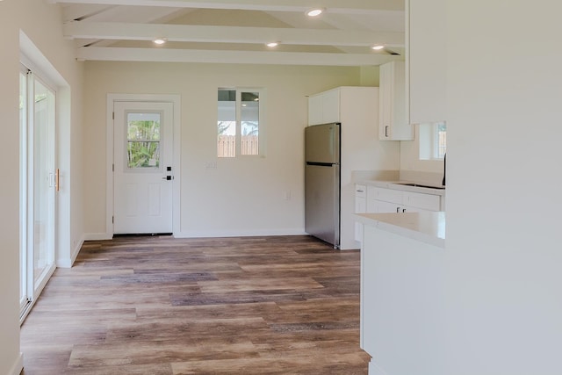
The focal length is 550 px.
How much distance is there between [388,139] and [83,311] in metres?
4.31

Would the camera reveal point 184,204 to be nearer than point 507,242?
No

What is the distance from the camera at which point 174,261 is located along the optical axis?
20.1 feet

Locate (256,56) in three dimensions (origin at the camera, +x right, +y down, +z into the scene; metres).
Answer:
(-0.30, -1.63, 6.81)

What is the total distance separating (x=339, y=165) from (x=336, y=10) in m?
2.64

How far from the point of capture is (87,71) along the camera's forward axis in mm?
7598

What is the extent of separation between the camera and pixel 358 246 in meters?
7.07

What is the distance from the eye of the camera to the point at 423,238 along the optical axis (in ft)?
7.34

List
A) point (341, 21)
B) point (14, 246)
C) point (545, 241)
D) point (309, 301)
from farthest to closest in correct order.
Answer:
point (341, 21) → point (309, 301) → point (14, 246) → point (545, 241)

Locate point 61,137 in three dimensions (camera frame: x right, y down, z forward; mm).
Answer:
(-2316, -527, 5750)

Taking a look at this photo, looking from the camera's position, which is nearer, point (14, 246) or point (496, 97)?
point (496, 97)

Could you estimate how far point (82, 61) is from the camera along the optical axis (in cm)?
699

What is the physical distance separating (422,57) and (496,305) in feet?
3.75

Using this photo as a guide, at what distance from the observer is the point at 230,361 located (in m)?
3.11

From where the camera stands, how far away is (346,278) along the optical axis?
5.26 metres

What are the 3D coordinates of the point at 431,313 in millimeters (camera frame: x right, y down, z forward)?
(617, 515, 2238)

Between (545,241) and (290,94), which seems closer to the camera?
(545,241)

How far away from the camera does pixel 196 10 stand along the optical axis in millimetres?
7832

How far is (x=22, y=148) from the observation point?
13.7ft

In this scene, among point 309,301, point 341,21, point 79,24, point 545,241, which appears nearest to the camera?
point 545,241

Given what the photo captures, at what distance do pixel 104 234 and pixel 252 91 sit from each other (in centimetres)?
297

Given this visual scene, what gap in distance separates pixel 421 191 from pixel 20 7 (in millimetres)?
3759

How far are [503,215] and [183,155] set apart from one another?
6712 millimetres
